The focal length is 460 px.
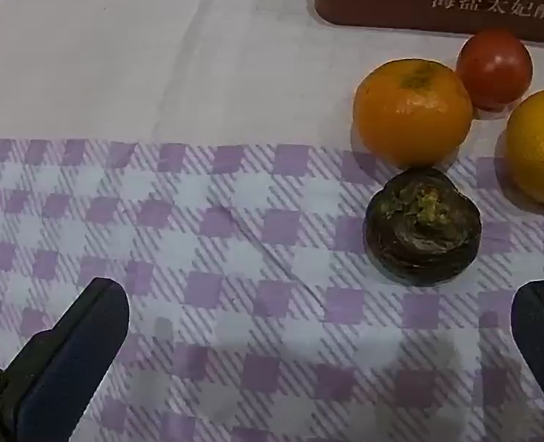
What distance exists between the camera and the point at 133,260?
16.9 cm

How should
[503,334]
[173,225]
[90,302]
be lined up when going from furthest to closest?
[173,225]
[503,334]
[90,302]

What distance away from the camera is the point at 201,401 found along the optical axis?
0.487 ft

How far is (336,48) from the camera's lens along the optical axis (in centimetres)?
18.4

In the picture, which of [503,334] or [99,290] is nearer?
[99,290]

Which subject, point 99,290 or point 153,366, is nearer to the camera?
point 99,290

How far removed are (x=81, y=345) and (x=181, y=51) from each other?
0.152m

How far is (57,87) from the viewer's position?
20.7 centimetres

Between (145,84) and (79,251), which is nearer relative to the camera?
(79,251)

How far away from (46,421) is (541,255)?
15.5cm

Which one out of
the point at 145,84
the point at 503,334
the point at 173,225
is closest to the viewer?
the point at 503,334

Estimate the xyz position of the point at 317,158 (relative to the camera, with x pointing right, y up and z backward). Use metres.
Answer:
(0.017, 0.023, -0.169)

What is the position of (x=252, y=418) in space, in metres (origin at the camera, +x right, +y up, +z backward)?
(-0.008, -0.067, -0.144)

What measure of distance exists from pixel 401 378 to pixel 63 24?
0.245 meters

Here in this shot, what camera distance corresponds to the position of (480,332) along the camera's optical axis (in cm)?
13.8

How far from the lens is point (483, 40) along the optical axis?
0.145 m

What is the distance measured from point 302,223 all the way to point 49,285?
0.107 m

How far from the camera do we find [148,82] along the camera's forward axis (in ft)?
0.646

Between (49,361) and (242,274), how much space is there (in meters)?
0.088

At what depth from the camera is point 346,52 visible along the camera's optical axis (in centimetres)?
18.3

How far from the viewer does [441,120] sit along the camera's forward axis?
13.2 cm

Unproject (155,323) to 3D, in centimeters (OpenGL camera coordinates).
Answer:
(-4.3, -3.8, -16.0)

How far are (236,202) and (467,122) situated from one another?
87 mm
